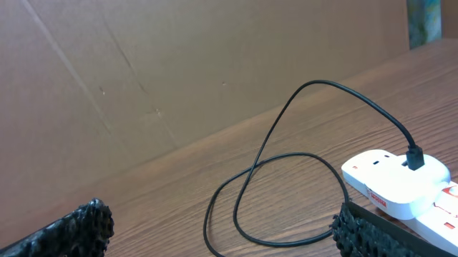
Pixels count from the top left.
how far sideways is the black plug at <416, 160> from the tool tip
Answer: right by 7.2in
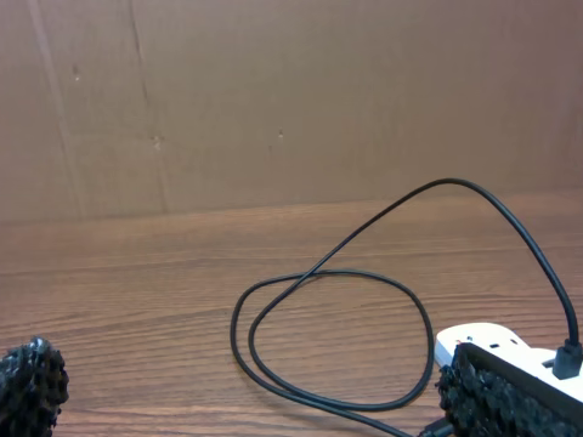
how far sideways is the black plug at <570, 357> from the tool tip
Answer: right by 7.2in
